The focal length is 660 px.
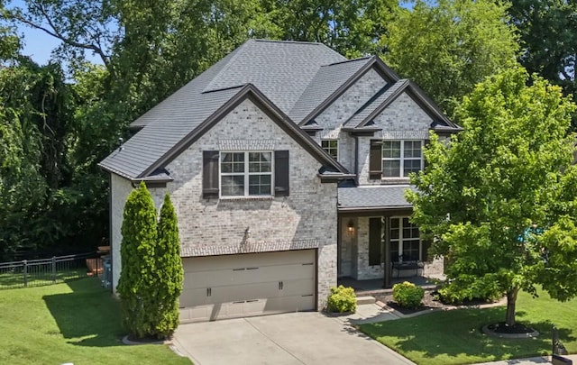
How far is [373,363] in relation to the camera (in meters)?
16.4

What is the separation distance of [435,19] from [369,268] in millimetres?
17234

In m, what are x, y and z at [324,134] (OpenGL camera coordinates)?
(1.33, 1.78, -24.77)

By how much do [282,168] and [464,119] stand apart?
5.60 metres

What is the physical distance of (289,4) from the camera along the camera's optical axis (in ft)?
146

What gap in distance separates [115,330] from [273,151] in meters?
6.94

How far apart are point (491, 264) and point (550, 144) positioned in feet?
11.6

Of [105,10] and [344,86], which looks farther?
[105,10]

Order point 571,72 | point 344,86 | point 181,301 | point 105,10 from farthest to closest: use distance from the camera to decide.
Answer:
point 571,72 > point 105,10 > point 344,86 > point 181,301

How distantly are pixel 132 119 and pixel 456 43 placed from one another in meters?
17.6

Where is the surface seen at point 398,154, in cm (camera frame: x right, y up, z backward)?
(414, 106, -2509)

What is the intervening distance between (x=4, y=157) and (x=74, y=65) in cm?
967

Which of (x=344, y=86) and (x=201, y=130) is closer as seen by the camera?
(x=201, y=130)

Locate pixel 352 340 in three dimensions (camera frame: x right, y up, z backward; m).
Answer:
(1.75, -4.34, -18.25)

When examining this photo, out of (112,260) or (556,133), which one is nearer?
(556,133)

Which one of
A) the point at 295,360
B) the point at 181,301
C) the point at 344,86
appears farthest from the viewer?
the point at 344,86

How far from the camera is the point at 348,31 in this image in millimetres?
45062

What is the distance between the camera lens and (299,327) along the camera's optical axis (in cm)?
1948

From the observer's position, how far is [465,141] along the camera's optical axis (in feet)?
59.2

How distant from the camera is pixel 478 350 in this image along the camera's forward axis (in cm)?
1722

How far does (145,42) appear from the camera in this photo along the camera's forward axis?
98.5ft

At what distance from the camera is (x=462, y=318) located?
20062 millimetres

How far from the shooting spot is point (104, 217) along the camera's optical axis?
30.7m
